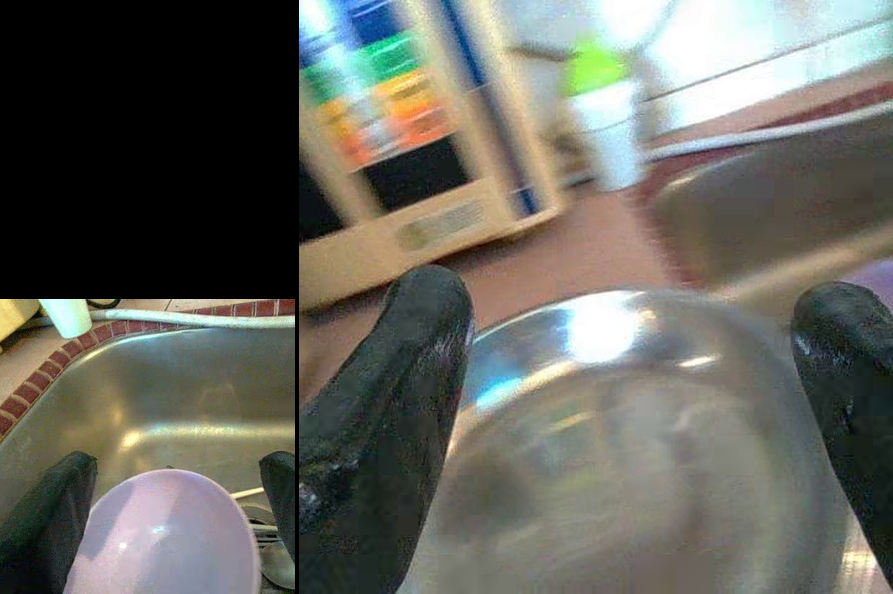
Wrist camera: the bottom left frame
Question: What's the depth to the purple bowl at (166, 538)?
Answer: 0.212m

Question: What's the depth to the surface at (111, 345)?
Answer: 0.262m

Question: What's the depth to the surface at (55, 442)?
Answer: 0.242m

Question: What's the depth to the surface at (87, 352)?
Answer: 0.262m

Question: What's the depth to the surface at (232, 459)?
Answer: 0.288m

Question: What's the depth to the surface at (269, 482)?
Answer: 0.091m

